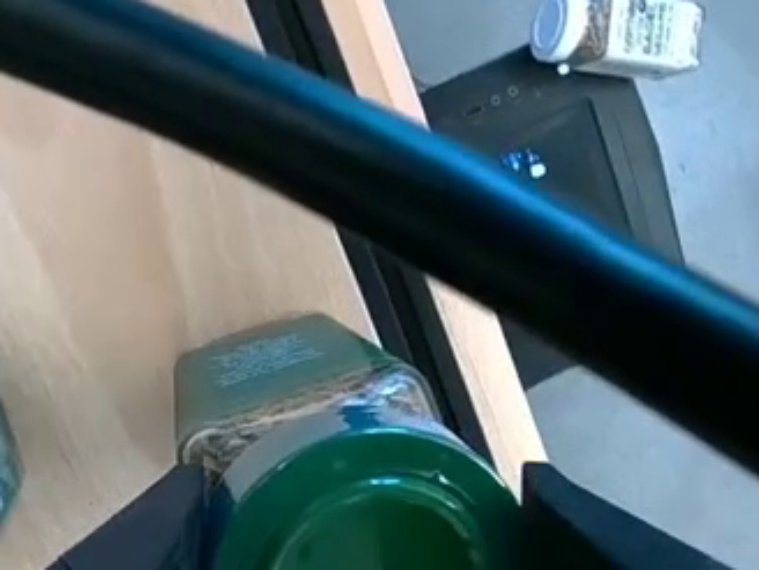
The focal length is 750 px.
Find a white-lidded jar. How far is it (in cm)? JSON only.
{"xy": [609, 31], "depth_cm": 47.6}
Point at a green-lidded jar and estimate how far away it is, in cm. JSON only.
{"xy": [366, 524], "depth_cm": 9.1}
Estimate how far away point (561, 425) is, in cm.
115.6
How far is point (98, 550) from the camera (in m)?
0.08
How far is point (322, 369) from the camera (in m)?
0.13
